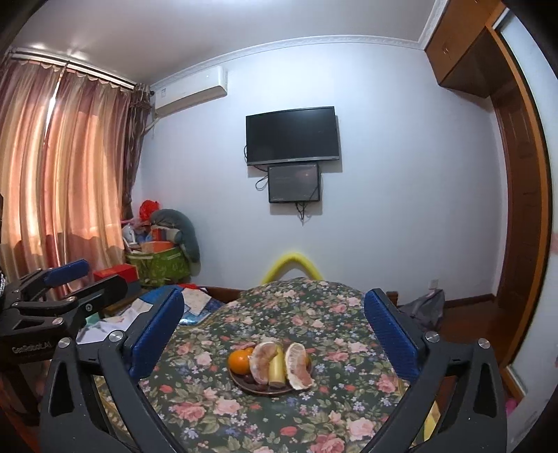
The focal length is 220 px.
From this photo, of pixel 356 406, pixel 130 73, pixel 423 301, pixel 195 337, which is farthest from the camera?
pixel 130 73

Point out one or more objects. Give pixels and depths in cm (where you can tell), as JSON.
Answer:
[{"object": "floral tablecloth", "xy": [244, 418]}, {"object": "banana", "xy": [276, 366], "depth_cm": 39.7}, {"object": "dark round plate", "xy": [241, 382], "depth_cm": 38.9}]

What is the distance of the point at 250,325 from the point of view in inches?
26.56

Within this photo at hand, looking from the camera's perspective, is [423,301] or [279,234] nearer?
[423,301]

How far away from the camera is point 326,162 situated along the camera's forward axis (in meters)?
1.572

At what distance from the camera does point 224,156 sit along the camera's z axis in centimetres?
178.3

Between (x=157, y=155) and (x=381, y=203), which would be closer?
(x=381, y=203)

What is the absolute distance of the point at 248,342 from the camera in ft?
1.874

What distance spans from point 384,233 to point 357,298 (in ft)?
3.093

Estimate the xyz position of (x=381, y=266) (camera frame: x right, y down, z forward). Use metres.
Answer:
(0.872, 0.285, 1.567)

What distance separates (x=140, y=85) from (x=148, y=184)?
1.206 metres

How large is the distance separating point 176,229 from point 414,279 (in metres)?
2.114

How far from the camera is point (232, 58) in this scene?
1.607 m

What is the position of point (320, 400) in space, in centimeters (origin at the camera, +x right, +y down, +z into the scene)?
(9.7, 34.2, 32.7)

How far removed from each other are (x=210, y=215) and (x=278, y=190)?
674 mm

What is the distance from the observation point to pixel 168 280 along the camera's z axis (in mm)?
1625

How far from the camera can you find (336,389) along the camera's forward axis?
0.360m

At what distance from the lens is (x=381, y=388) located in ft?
1.124
